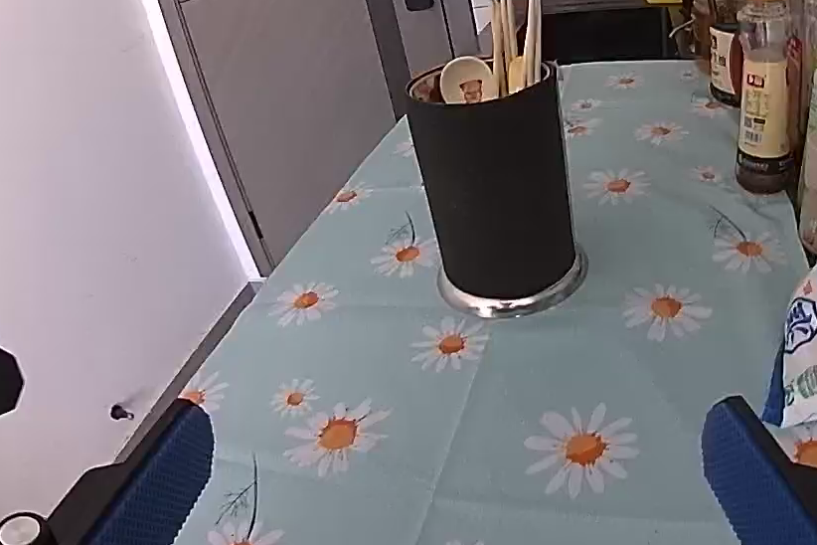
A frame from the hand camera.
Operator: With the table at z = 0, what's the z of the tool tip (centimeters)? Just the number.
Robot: 19.0
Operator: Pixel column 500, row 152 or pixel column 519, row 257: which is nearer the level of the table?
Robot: pixel column 519, row 257
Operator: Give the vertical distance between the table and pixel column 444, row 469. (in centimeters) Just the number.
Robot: 0.0
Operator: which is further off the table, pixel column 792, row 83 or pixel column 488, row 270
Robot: pixel column 792, row 83
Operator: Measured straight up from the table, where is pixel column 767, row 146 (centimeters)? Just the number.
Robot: 4.8
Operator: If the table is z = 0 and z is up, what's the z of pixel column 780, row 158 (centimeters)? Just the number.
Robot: 3.5
